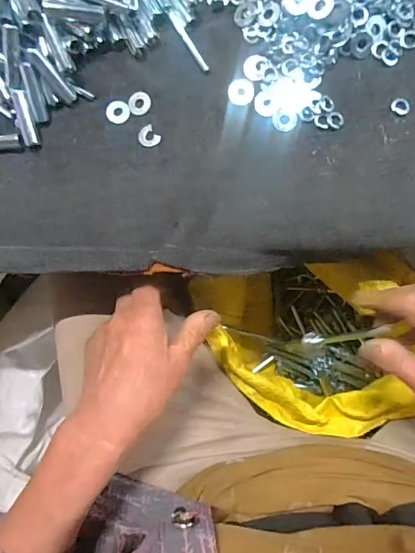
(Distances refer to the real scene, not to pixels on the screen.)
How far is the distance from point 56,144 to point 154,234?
4.71 inches

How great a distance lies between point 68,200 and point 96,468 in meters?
0.198

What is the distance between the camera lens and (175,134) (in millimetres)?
310

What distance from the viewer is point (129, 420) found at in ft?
0.941

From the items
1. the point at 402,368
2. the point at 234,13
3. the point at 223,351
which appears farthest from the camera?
the point at 223,351

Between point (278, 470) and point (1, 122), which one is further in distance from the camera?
point (1, 122)

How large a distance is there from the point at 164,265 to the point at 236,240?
0.189 feet

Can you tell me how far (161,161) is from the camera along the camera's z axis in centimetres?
30.9

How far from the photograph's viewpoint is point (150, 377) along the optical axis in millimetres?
297

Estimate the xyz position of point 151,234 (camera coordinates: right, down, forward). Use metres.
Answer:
(-0.042, -0.032, 0.301)

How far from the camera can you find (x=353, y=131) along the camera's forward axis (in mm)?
298

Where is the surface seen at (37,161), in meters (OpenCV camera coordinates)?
(-0.141, -0.095, 0.329)

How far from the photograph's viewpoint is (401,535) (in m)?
0.245

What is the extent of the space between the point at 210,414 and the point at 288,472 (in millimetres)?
121

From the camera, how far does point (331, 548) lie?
217mm

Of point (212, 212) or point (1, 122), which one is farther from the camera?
point (1, 122)

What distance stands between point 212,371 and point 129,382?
0.445 ft

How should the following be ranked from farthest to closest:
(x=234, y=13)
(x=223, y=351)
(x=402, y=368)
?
(x=223, y=351) → (x=234, y=13) → (x=402, y=368)

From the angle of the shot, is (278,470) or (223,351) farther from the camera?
(223,351)

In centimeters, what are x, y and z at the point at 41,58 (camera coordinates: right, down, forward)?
(-13.0, -17.1, 30.8)

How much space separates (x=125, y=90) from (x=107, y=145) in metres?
0.048

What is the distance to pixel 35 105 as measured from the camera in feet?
1.055

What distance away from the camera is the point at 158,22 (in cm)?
31.5
